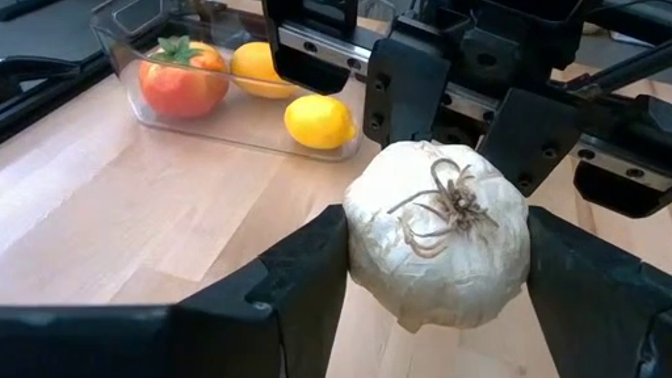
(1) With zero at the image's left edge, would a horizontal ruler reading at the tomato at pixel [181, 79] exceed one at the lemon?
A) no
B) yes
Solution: A
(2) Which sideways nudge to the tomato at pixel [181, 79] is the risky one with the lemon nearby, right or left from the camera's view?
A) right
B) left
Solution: A
